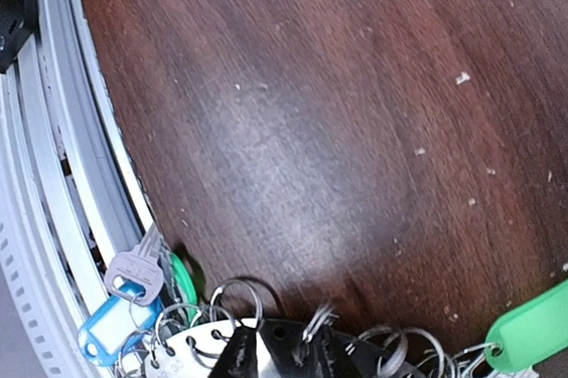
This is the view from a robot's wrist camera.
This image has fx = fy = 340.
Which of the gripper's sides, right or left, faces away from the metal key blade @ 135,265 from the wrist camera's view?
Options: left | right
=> right
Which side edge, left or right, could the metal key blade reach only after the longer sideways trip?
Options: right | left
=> right
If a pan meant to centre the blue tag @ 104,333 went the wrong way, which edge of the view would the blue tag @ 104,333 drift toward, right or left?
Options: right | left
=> left
